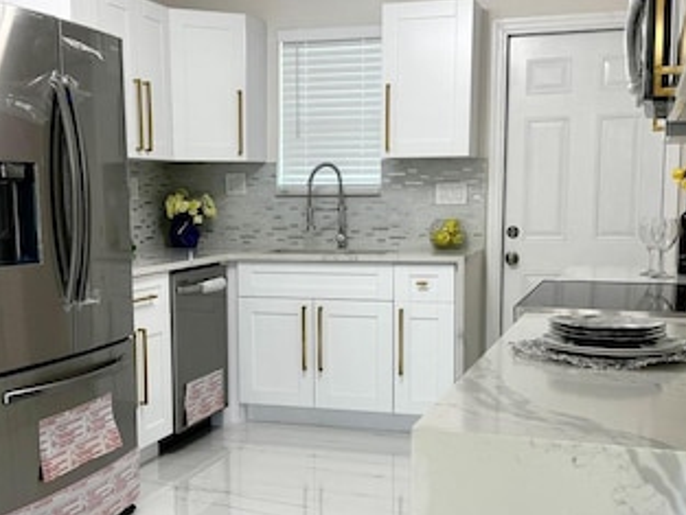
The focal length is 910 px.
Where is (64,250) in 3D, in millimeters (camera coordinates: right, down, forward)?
(-912, -20, 2926)

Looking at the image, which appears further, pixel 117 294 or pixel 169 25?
pixel 169 25

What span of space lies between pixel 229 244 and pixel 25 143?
270 cm

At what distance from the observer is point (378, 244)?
521 cm

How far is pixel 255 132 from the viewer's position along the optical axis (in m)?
5.16

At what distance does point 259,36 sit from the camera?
5.21 metres

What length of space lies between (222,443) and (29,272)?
76.7 inches

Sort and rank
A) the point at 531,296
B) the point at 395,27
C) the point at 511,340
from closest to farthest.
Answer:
1. the point at 511,340
2. the point at 531,296
3. the point at 395,27

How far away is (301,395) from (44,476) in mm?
2039

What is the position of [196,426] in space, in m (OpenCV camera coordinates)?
(-0.77, 0.88, 4.64)

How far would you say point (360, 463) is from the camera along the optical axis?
13.6ft

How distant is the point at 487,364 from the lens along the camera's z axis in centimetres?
171

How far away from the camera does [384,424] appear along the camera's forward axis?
476 centimetres

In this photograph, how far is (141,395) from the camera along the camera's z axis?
12.9 ft

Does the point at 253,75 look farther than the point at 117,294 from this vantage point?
Yes

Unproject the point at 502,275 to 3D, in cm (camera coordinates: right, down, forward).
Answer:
(88, 10, 505)

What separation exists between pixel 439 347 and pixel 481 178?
3.51 ft

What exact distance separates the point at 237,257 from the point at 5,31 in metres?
2.21

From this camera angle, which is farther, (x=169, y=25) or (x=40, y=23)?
(x=169, y=25)

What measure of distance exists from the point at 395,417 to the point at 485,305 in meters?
0.86

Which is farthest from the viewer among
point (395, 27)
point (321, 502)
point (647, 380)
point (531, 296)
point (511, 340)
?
point (395, 27)

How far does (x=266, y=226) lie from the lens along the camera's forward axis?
212 inches

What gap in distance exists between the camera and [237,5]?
536 cm
